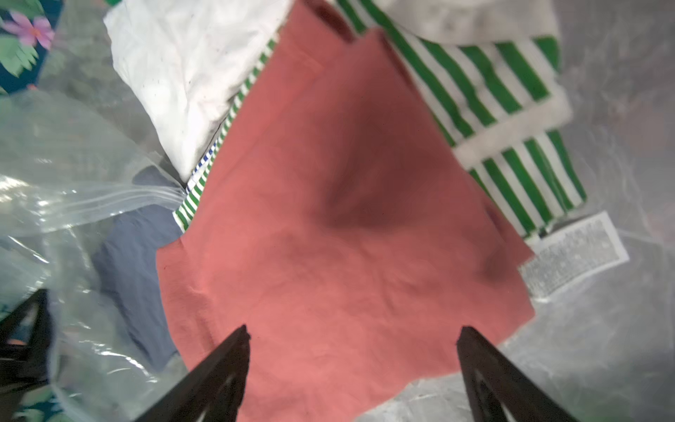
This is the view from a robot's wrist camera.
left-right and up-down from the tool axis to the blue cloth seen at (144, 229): left 239 mm, then down 59 mm
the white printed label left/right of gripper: right
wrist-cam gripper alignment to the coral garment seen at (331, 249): left 8 mm, then up 7 mm
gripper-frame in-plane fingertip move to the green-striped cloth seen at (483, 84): right 59 mm, then up 86 mm
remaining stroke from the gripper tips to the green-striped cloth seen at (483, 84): 52 mm
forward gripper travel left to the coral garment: 48 mm
